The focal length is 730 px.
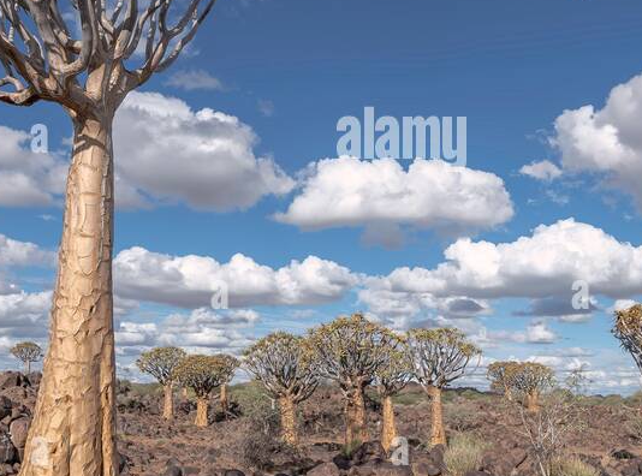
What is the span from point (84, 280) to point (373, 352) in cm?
1551

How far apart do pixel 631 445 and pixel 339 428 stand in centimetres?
1084

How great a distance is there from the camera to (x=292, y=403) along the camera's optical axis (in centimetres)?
2508

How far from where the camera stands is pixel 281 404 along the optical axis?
25509mm

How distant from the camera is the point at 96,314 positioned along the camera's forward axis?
28.6 feet

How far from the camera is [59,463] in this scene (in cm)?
849

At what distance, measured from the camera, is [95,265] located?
28.5 ft

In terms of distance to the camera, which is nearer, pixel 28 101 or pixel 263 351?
pixel 28 101

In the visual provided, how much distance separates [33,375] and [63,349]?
82.9 ft

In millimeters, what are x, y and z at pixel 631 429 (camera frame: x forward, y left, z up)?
(29302, -12809, -7852)

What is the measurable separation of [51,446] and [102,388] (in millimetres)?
770

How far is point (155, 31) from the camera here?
9796 mm

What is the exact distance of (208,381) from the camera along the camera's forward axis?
33615 mm

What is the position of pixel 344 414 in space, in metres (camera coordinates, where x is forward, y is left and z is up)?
(31.73, -1.16, -7.44)

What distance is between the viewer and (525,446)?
71.0 feet

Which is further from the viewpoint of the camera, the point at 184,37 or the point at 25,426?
the point at 25,426

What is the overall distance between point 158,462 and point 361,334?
300 inches

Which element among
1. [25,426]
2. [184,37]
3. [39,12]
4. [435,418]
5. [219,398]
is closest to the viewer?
[39,12]

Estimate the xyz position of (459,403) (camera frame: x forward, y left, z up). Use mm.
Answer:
(40030, -7744, -8993)

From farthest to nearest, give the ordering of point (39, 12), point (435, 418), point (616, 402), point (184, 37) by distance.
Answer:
point (616, 402)
point (435, 418)
point (184, 37)
point (39, 12)

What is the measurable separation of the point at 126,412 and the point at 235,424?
6072mm

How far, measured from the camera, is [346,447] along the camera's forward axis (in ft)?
68.7
